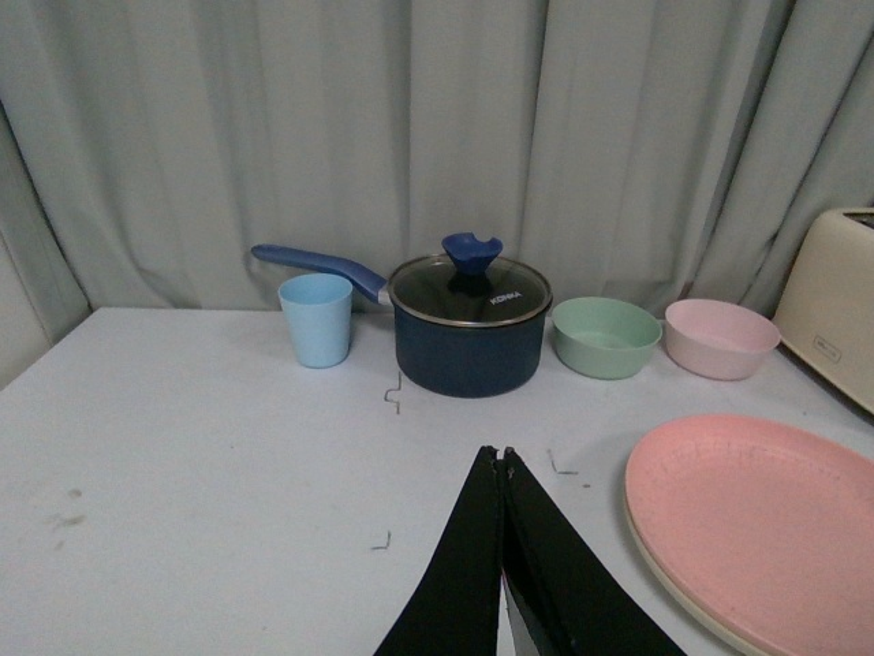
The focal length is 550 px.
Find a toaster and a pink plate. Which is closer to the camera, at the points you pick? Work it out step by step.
Toaster: pixel (824, 317), depth ≈ 57.8 cm
Pink plate: pixel (751, 511), depth ≈ 41.8 cm
Comparison: 41.8 < 57.8
Closer to the camera: pink plate
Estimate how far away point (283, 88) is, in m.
0.523
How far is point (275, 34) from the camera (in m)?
0.498
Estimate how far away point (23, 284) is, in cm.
58.4
